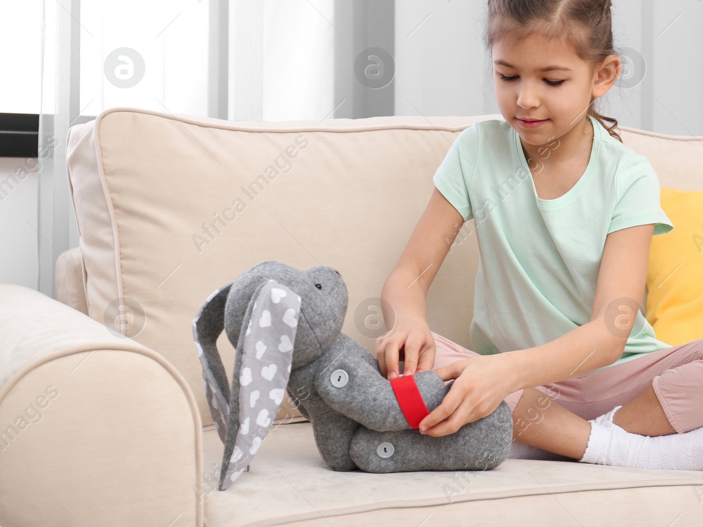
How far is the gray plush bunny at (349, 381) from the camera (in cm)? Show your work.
Edge pixels: (209, 407), (509, 407)
Actual span ≈ 34.4 cm
Span in pixels = 509 - 209 = 300 px
Focal length ≈ 2390 px
Depth = focal length * actual span / span in pixels = 2390 * 34.4 / 300 = 274.1 cm
